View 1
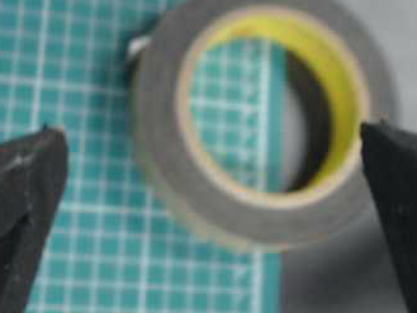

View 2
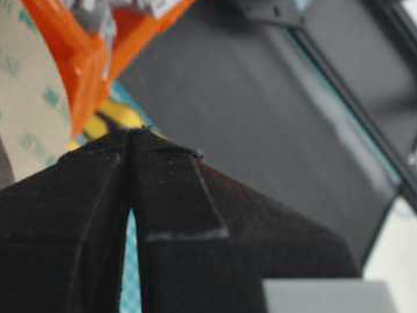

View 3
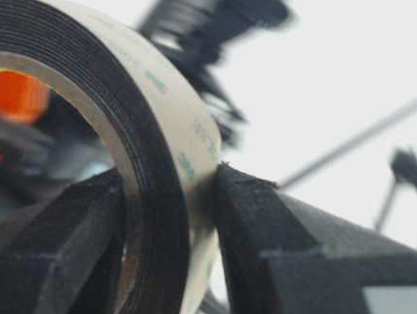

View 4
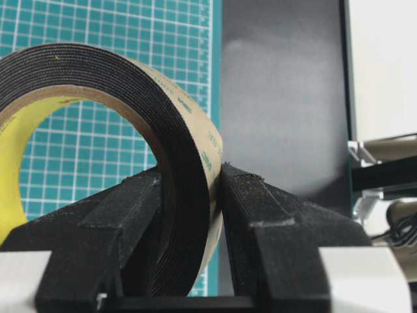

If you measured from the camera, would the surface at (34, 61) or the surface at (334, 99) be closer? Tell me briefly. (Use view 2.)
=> The surface at (34, 61), I think.
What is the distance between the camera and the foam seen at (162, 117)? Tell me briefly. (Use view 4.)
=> Close to 5.0 inches.
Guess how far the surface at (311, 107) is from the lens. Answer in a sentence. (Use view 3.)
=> The camera is 42.4 inches from the surface at (311, 107).
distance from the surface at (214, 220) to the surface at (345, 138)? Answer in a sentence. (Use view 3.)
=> I'd say 38.0 inches.
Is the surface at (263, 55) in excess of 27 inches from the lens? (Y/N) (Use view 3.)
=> Y
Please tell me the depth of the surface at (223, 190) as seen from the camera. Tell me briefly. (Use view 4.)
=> 5.5 inches or so.
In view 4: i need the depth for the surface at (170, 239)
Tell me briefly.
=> Around 5.3 inches.
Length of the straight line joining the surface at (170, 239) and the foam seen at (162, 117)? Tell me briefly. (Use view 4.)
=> 1.6 inches or so.
